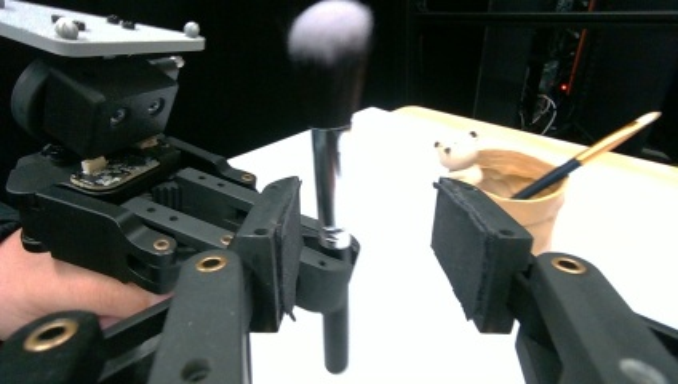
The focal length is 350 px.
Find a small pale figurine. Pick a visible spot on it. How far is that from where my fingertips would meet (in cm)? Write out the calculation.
Where the fingertips would meet: pixel (365, 212), depth ~ 11.2 cm
Small pale figurine: pixel (458, 151), depth ~ 22.9 cm
Forward = object depth - fingertip depth = 22.9 - 11.2 = 11.7 cm
Right of the fingertips ~ 7.0 cm
Down from the fingertips ~ -3.3 cm
Distance = sqrt(forward**2 + right**2 + down**2) = sqrt(11.7**2 + 7.0**2 + (-3.3)**2) = 14.0 cm
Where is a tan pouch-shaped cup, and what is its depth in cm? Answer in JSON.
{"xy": [512, 170], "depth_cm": 26.3}
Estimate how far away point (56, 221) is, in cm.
12.3
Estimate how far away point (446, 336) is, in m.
0.220
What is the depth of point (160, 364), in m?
0.045
